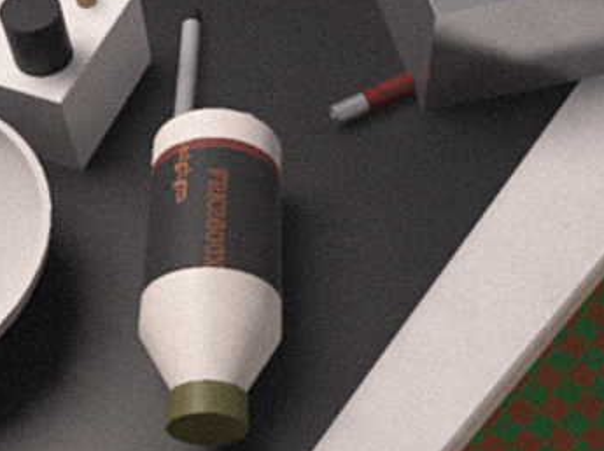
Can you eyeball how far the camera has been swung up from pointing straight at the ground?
35 deg
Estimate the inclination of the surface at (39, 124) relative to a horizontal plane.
90 deg
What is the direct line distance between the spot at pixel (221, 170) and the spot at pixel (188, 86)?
10.2 cm
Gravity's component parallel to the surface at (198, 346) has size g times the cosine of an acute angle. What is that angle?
60 deg
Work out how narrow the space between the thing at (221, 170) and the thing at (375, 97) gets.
4.6 cm
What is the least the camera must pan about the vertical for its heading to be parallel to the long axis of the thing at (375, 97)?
60 deg
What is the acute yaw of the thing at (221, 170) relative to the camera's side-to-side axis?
89 deg
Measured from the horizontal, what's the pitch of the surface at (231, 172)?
18 deg
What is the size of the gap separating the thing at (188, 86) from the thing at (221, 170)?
1.4 cm
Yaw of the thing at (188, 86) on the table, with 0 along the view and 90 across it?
1 deg
